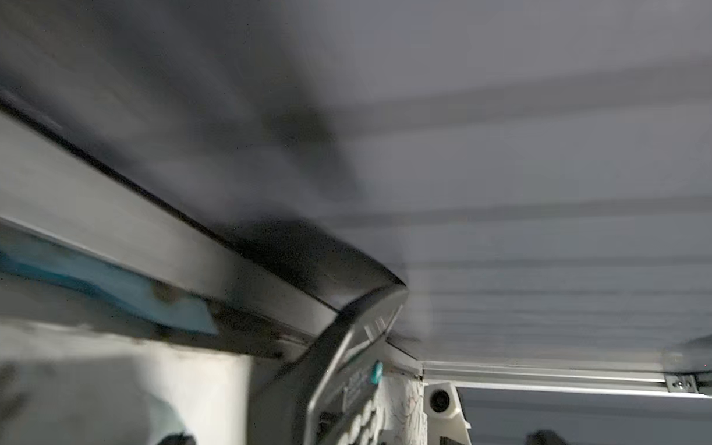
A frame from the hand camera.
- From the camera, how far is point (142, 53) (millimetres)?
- Around 67 millimetres.
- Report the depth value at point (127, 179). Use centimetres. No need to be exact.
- Around 11 centimetres.
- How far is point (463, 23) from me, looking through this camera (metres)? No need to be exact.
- It's roughly 0.05 metres from the lens.
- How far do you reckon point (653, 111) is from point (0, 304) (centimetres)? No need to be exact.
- Just about 11 centimetres.
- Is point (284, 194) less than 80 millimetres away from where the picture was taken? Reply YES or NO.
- NO
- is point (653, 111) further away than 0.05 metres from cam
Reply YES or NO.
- YES
